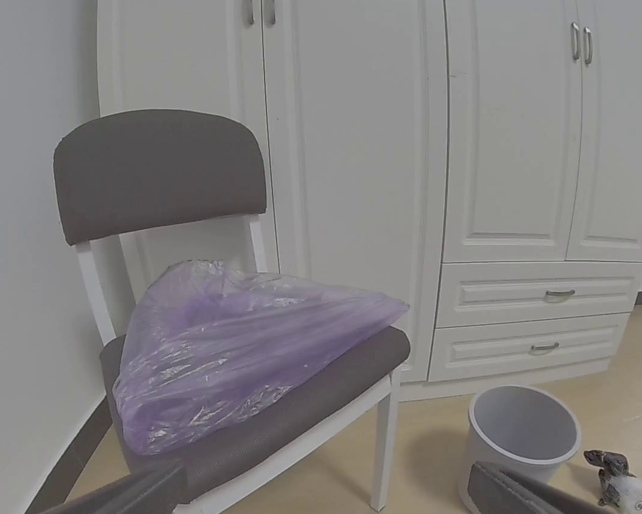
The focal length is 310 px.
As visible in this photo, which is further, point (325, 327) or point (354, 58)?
point (354, 58)

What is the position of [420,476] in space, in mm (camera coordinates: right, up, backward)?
(238, -513, -604)

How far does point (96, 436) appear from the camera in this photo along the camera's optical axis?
2.352 ft

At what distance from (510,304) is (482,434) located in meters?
0.455

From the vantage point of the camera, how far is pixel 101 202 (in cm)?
43.9

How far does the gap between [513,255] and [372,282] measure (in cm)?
38.7

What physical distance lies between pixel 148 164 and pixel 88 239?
0.512ft

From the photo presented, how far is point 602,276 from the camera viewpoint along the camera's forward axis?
2.536ft

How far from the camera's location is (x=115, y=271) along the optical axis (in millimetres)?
802

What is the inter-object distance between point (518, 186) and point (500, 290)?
10.92 inches

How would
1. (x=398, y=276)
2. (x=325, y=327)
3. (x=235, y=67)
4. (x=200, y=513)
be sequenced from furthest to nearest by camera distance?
(x=398, y=276)
(x=235, y=67)
(x=325, y=327)
(x=200, y=513)

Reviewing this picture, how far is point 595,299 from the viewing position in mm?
791

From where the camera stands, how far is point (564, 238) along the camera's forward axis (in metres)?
0.743

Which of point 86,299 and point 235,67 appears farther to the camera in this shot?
point 86,299

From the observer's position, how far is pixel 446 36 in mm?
615

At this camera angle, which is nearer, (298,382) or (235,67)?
(298,382)

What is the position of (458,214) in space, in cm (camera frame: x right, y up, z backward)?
(32.8, 10.9, -72.4)

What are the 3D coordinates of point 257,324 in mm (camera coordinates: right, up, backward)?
(-72, -75, -344)

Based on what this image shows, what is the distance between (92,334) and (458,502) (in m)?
1.130

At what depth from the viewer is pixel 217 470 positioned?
218 millimetres

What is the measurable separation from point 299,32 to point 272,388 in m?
0.694

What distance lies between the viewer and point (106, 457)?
665 millimetres

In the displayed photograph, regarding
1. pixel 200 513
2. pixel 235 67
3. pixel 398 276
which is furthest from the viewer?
pixel 398 276
